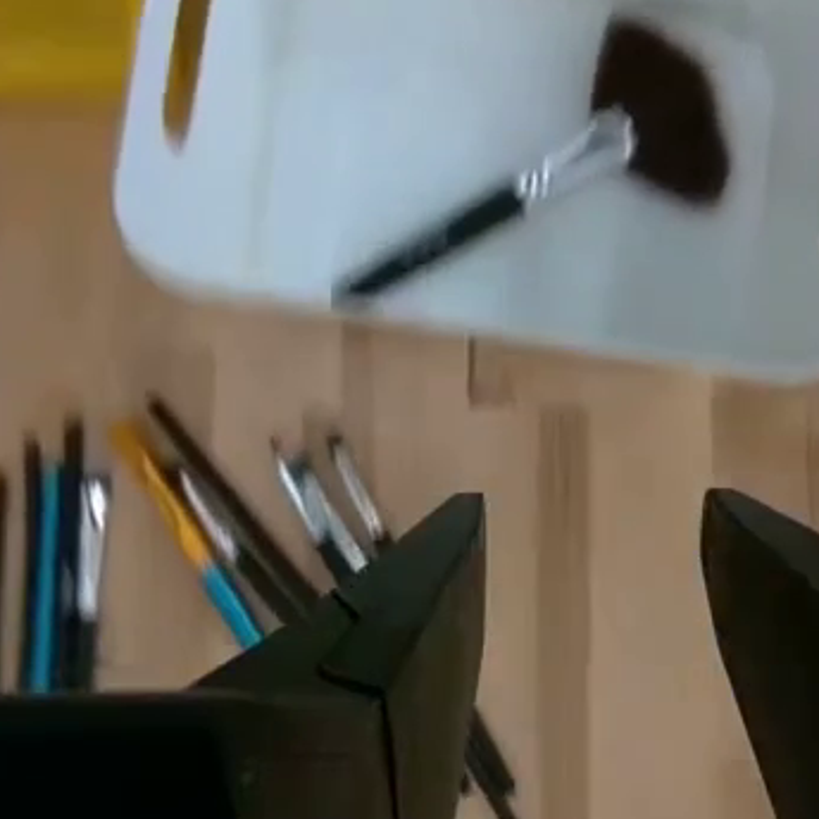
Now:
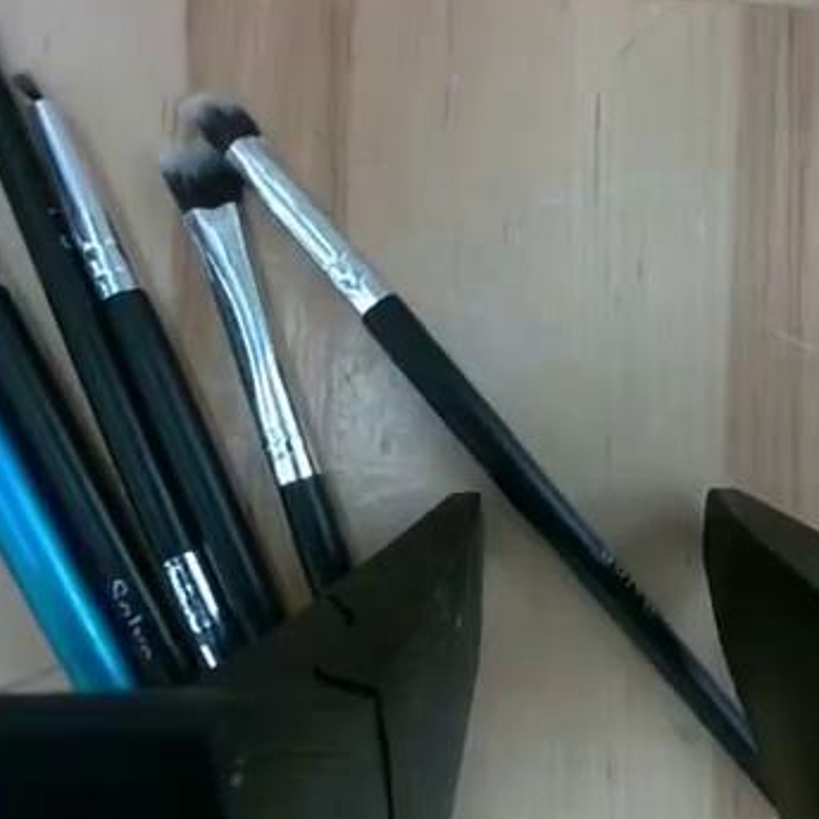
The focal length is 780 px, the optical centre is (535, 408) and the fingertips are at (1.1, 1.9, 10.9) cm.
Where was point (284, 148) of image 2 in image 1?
[348, 453]
